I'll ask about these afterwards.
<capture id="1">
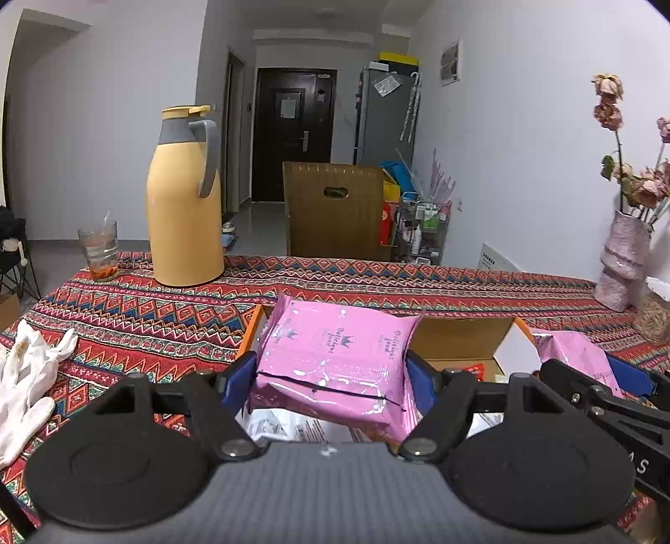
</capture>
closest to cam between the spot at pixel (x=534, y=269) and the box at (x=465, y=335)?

The box at (x=465, y=335) is closer to the camera.

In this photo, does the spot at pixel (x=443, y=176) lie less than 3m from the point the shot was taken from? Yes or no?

yes

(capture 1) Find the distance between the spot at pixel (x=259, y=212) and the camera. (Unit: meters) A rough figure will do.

4.0m, roughly.

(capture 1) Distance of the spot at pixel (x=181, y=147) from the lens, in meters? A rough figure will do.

Its depth is about 0.4m.

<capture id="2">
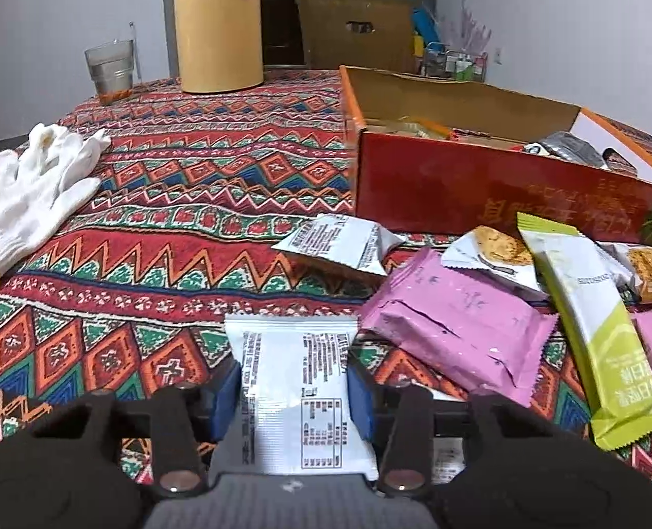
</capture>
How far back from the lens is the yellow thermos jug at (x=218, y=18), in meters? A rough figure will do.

Depth: 0.5m.

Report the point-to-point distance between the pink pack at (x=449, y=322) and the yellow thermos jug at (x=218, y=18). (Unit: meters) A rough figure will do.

0.5m or so.

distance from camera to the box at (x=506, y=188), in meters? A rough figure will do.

Approximately 0.2m.

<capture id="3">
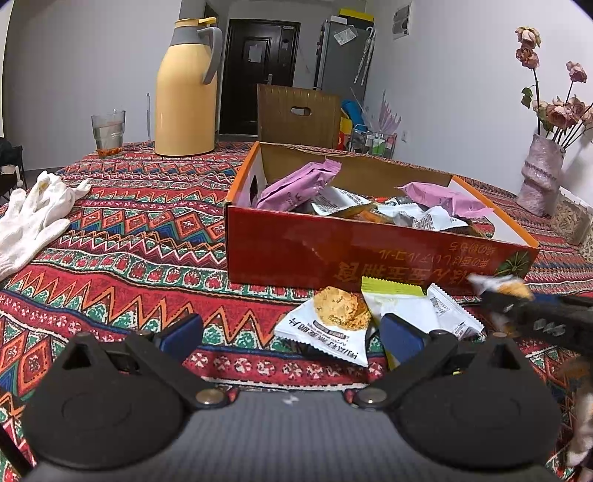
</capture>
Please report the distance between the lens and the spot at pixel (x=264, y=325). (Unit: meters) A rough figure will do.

The spot at pixel (x=264, y=325) sits about 0.2m away.

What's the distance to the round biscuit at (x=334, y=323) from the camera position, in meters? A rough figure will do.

0.2m or so.

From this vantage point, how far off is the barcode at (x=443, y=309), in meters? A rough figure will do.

0.2m, roughly.

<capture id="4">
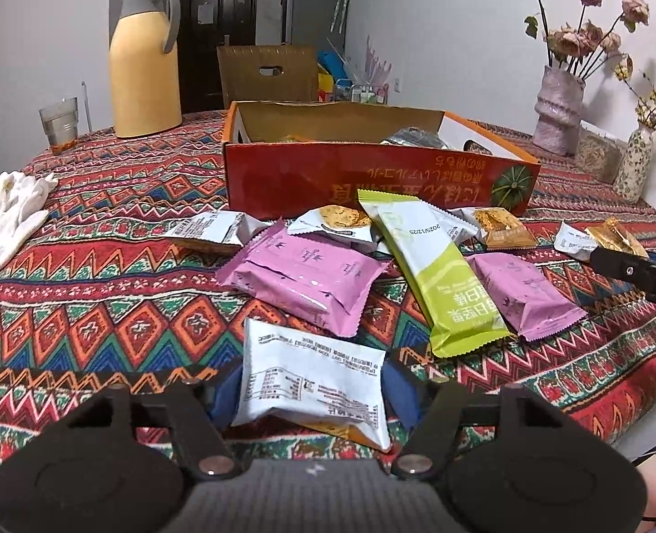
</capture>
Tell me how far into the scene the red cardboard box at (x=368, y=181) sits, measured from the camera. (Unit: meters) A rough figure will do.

Looks like 0.3m.

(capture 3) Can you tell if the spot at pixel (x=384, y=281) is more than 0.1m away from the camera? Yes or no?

yes

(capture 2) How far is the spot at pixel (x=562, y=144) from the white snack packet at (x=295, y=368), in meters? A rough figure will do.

Roughly 0.3m.

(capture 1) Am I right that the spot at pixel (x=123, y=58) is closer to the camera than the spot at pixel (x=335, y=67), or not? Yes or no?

yes

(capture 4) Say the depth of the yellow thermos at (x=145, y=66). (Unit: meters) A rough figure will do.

0.5m, roughly.

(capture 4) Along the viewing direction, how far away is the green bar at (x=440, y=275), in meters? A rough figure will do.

0.2m from the camera.

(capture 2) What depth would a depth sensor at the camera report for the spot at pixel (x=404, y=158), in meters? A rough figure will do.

Somewhere near 0.2m.

